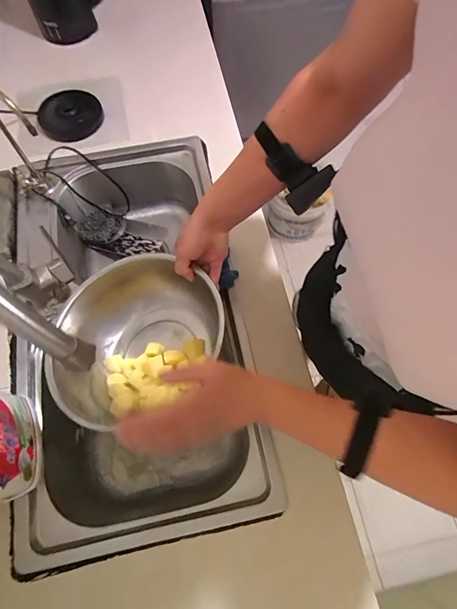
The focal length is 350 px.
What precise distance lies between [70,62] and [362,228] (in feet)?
3.04

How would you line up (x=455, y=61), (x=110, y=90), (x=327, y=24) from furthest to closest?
(x=327, y=24) > (x=110, y=90) > (x=455, y=61)

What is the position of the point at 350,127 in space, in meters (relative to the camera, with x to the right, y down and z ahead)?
(0.148, -0.215, 0.424)

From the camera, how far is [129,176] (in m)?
0.79

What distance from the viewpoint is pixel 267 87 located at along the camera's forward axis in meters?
1.41

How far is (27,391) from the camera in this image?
0.58 meters

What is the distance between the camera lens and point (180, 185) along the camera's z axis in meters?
0.84

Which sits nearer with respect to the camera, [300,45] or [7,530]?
[7,530]

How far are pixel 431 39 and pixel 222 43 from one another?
1255 mm

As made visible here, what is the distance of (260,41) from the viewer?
125.3 cm

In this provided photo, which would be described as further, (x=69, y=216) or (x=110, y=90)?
(x=110, y=90)

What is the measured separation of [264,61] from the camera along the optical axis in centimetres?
132.2

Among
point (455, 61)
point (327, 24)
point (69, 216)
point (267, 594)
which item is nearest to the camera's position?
point (455, 61)

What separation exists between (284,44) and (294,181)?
1.16 meters

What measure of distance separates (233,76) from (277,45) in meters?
0.19

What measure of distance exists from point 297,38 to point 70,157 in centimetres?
105.4

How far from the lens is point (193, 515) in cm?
52.2

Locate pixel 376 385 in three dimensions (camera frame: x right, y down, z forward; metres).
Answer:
(0.185, 0.101, 0.440)

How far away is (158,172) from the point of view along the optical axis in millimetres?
795

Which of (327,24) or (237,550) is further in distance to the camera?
(327,24)

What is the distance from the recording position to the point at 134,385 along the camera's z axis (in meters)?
0.56

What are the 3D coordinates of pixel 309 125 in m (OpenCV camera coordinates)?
(0.093, -0.208, 0.406)

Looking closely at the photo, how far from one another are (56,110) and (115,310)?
49.6 centimetres
